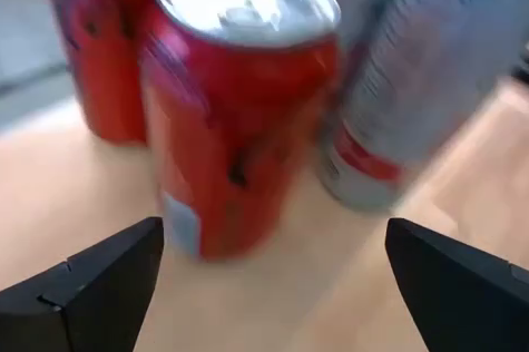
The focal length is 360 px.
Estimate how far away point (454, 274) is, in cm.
7.7
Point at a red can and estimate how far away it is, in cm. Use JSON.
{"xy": [239, 59], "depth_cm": 9.4}
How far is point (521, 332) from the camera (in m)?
0.061
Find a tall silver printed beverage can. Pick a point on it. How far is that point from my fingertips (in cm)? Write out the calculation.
Where the fingertips would meet: at (279, 235), depth ≈ 11.0 cm
Tall silver printed beverage can: at (464, 13), depth ≈ 12.3 cm
Ahead = object depth - fingertip depth = 12.3 - 11.0 = 1.3 cm
Right of the fingertips ≈ 6.5 cm
Down from the fingertips ≈ -7.4 cm
Straight-line distance = √(ahead² + right² + down²) = √(1.3² + 6.5² + (-7.4)²) = 9.9 cm
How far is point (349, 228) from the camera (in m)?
0.208
